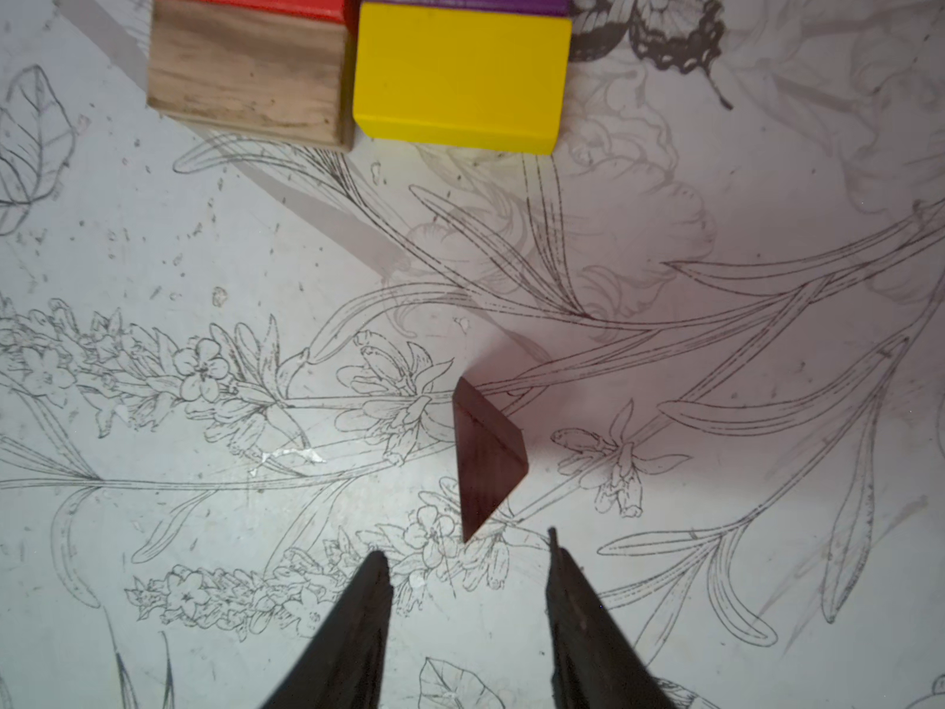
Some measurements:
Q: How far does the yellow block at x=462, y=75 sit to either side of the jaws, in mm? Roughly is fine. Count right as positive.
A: -2
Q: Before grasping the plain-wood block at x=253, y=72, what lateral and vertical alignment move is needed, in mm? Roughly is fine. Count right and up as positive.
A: [-64, 103]
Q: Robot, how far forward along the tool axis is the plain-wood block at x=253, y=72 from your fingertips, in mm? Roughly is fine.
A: 77
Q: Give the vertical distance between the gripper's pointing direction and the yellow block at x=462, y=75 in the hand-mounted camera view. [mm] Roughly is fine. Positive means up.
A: 102
